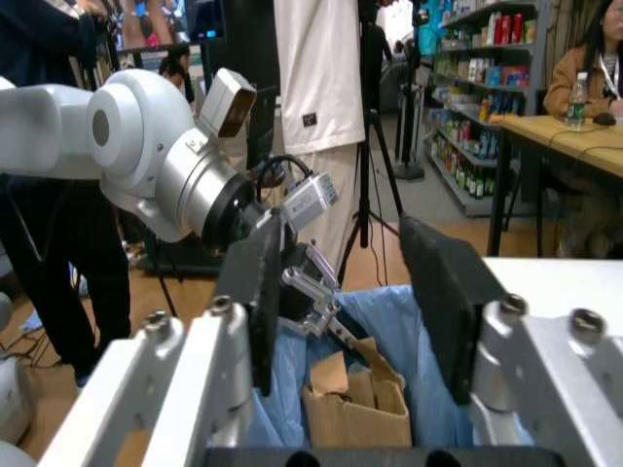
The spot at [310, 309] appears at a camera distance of 28.8 centimetres.
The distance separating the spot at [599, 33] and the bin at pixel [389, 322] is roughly 212.6 centimetres.
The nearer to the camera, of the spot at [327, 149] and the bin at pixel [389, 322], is the bin at pixel [389, 322].
